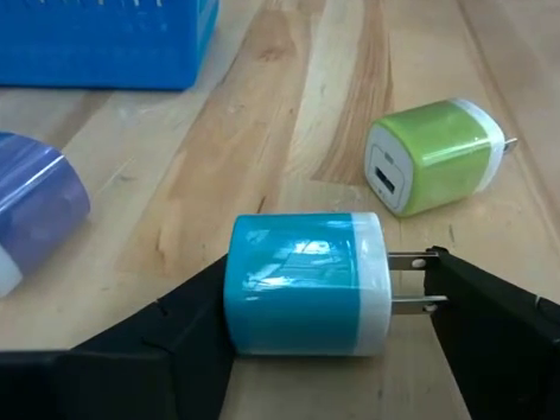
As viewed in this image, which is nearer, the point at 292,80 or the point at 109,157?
the point at 109,157

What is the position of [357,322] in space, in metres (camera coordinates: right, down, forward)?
(0.016, 0.023, 0.079)

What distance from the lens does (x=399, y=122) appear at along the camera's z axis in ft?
0.387

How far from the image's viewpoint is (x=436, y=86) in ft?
0.628

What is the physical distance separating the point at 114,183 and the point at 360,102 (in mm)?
112

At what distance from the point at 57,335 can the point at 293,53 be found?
0.573 feet

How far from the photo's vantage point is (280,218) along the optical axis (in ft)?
0.298

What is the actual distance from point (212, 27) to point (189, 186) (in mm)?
124

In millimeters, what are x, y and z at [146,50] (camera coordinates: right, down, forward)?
(-56, -67, 165)

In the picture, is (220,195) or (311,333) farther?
(220,195)

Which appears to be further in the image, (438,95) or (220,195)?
(438,95)

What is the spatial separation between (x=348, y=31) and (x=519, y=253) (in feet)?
0.576

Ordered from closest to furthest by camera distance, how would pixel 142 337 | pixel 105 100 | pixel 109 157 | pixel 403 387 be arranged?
pixel 142 337, pixel 403 387, pixel 109 157, pixel 105 100

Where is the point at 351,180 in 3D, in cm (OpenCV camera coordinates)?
(2.7, -1.1, 14.2)

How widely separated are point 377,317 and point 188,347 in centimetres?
3.8

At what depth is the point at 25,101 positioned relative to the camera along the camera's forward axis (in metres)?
0.179

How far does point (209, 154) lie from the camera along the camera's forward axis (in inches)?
6.02

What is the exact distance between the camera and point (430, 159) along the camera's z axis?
0.363 ft

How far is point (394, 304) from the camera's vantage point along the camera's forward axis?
9.2 centimetres

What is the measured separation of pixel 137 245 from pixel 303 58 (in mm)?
140

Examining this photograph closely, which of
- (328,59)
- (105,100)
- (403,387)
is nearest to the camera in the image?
(403,387)

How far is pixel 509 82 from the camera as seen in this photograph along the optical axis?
0.640 feet

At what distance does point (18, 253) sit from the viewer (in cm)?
10.3
